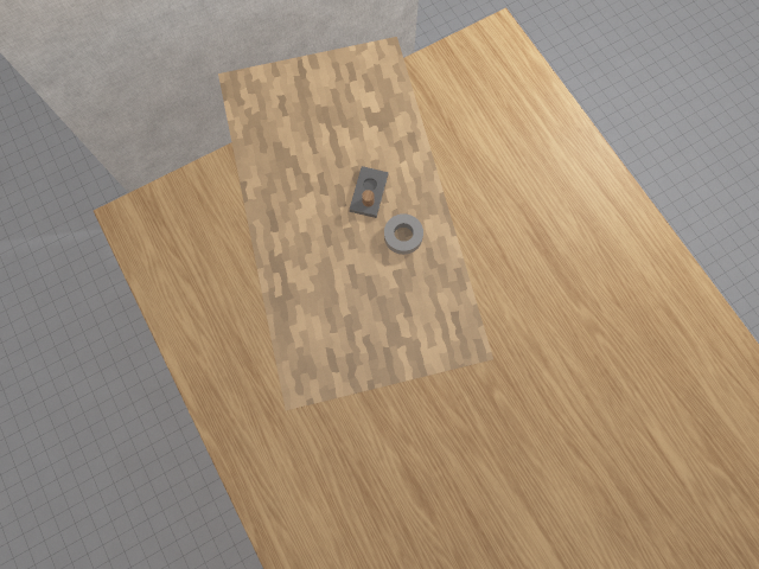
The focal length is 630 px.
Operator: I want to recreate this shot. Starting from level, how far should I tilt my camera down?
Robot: 74°
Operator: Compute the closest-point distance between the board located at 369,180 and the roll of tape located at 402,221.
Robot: 2 centimetres
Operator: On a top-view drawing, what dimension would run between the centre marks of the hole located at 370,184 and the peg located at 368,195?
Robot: 3 centimetres
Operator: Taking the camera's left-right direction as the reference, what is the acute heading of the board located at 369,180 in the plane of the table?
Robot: 76°
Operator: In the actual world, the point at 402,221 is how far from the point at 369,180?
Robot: 10 centimetres
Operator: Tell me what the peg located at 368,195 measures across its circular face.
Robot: 2 centimetres
